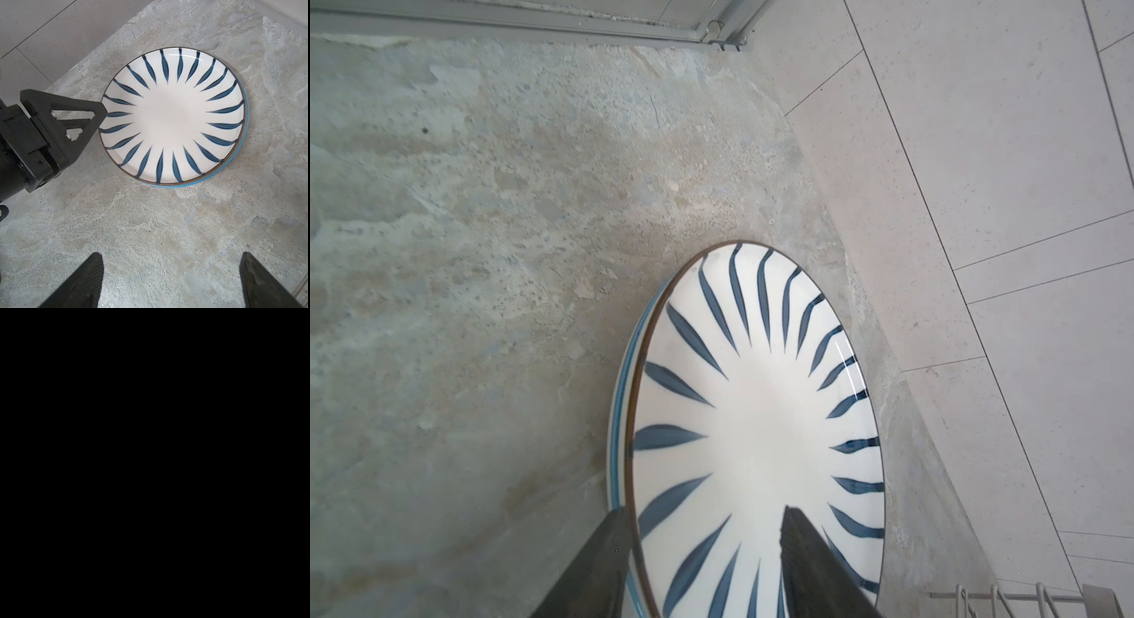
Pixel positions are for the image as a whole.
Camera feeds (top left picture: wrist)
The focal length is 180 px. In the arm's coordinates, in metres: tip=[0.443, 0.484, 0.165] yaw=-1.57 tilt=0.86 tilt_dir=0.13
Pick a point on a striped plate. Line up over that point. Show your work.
Striped plate: pixel (172, 116)
Spot straight below the gripper: (182, 248)
Error right in the image ≈ -0.005 m
Error up in the image ≈ 0.163 m
Image right, in the arm's axes = (cos(yaw), sin(yaw)) = (cos(-1.57), sin(-1.57)) = (0.001, -1.000)
Image up, in the arm's axes = (-sin(yaw), cos(yaw)) = (1.000, 0.001)
Move = error right × image right + error up × image up = -0.005 × (0.001, -1.000) + 0.163 × (1.000, 0.001) = (0.163, 0.005) m
New position = tip + move = (0.443, 0.484) + (0.163, 0.005) = (0.606, 0.489) m
Distance to move = √(0.163² + 0.005²) = 0.163 m
Lined up before the move (within 0.02 m)? 0.163 ≥ 0.02, so no
